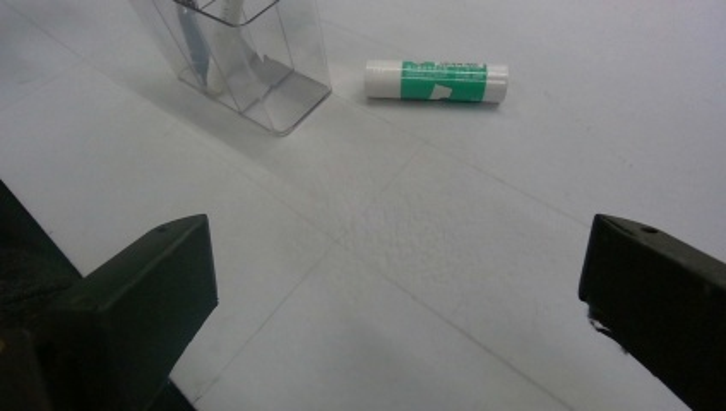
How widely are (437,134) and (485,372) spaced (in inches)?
5.92

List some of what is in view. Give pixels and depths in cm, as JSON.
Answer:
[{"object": "glue stick", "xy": [437, 83], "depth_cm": 25.2}]

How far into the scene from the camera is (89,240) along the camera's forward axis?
0.770 feet

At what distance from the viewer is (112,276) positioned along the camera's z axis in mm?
63

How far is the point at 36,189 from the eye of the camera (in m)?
0.260

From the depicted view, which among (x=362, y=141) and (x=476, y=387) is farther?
(x=362, y=141)

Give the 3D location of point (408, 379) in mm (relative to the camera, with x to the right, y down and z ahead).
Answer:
(22, 85, 180)

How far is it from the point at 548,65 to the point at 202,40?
24.5 centimetres

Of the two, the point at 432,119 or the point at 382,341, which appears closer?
the point at 382,341

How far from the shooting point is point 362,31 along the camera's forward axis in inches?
12.62

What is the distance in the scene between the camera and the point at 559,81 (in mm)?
272

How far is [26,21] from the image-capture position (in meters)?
0.372

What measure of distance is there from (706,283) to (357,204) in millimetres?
181

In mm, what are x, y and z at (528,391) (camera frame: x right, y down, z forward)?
(77, 87, 172)

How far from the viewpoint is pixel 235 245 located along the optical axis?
0.225 meters

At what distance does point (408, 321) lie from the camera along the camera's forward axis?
0.193 meters

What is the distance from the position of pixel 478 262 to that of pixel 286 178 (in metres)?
0.131

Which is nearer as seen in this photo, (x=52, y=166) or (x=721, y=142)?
(x=721, y=142)
